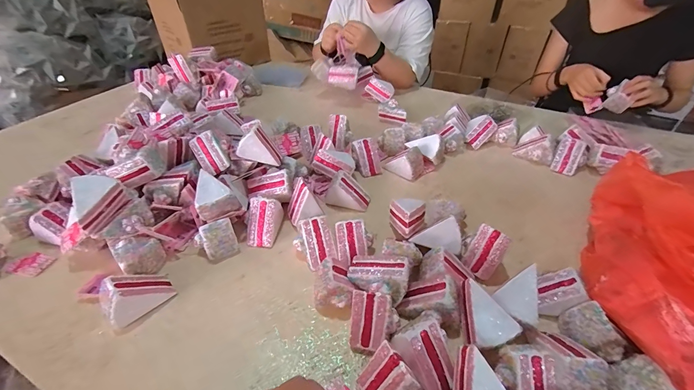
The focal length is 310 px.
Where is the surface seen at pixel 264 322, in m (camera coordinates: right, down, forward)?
(-0.129, 0.199, 0.488)

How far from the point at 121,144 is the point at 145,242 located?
231 mm

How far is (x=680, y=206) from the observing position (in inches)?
17.26

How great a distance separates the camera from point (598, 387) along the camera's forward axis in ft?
1.262

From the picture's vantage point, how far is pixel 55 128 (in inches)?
39.79

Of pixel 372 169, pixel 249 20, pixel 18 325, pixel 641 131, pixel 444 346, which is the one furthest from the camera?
pixel 249 20

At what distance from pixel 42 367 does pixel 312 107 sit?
3.106ft

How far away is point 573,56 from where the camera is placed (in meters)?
1.200

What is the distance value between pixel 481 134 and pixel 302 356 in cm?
73.6

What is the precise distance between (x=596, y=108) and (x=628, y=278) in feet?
2.733

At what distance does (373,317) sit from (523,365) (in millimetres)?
190

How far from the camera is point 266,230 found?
600 mm

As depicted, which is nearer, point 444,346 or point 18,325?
point 444,346

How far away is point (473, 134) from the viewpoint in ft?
2.885

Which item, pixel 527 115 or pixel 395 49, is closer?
pixel 527 115

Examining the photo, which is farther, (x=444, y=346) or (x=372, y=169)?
(x=372, y=169)

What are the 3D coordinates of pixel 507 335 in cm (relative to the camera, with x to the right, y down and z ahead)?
(21.2, 18.6, 41.3)

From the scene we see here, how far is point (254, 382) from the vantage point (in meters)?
0.423

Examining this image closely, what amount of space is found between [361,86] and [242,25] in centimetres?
61.2

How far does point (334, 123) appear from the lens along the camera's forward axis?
84.1cm

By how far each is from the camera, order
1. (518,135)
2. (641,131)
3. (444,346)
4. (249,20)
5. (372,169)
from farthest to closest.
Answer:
(249,20)
(641,131)
(518,135)
(372,169)
(444,346)

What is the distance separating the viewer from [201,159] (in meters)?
0.664

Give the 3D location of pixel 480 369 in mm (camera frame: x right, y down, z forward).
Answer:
(154, 201, 360)
